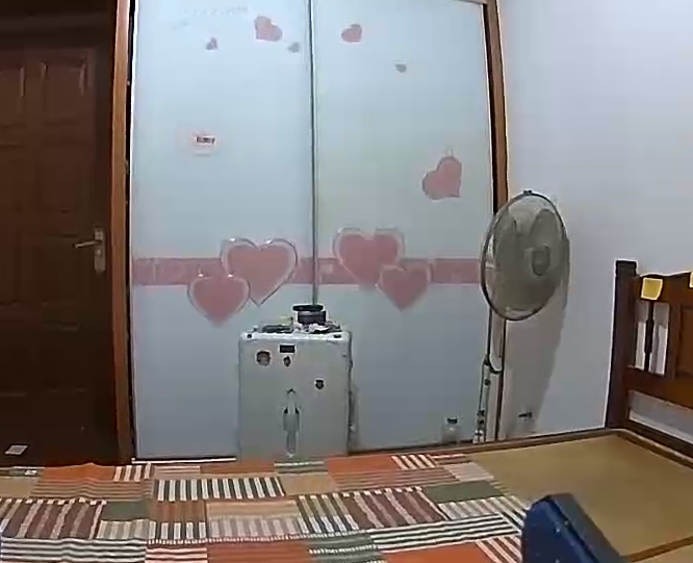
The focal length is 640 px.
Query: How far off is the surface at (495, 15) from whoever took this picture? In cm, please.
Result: 258.0cm
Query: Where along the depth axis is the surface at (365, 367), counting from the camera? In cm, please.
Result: 248.2cm
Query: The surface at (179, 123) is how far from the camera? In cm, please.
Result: 228.2cm
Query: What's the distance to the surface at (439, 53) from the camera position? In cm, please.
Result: 253.3cm
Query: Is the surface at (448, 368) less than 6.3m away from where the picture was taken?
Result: yes
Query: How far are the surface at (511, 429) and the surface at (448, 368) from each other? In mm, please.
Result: 358mm
